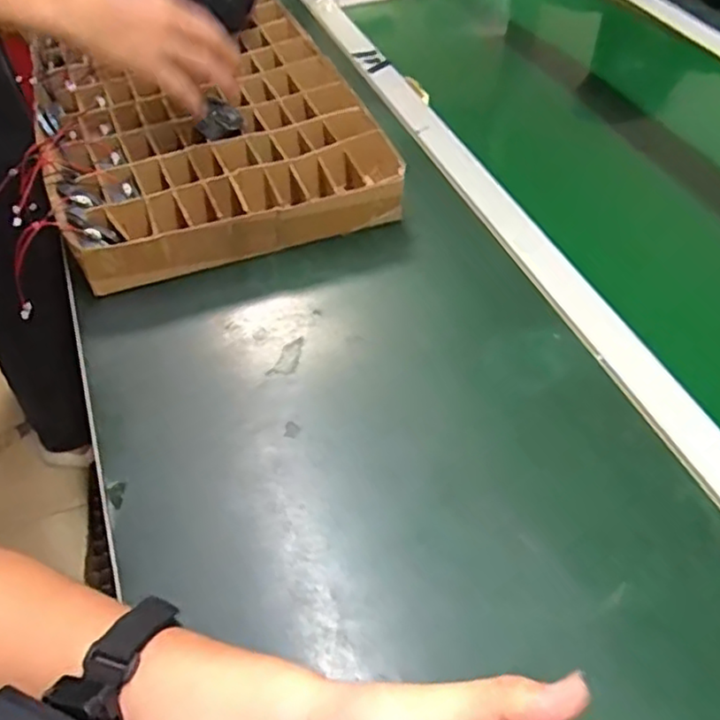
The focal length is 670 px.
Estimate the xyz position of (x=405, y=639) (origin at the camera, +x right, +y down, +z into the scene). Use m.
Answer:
(0.026, 0.168, 0.422)

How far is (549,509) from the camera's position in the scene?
1.591 ft

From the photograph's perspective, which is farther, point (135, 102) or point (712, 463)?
point (135, 102)

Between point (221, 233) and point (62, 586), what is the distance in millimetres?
315

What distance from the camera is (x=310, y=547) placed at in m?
0.455

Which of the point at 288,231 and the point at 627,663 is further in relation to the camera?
the point at 288,231

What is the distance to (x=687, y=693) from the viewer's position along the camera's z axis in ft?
1.334

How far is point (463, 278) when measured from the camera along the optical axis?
610mm

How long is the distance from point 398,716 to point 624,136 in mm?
1029

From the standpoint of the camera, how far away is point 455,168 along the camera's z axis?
71.1 centimetres

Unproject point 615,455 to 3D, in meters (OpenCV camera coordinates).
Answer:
(0.183, 0.067, 0.507)

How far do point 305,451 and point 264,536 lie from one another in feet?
0.237

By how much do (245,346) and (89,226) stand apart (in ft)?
0.606

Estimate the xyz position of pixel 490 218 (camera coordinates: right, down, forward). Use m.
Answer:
(0.128, -0.141, 0.670)

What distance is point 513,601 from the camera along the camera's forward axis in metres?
0.439

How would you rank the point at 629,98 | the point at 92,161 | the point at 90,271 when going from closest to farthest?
1. the point at 90,271
2. the point at 92,161
3. the point at 629,98

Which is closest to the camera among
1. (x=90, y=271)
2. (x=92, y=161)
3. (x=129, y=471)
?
(x=129, y=471)

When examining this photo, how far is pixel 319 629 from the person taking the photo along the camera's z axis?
16.60 inches

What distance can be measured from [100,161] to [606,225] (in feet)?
2.698

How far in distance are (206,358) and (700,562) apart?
376mm

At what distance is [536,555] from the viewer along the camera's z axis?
461 millimetres

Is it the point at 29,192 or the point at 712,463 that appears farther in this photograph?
the point at 29,192

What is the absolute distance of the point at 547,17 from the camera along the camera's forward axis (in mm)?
1125
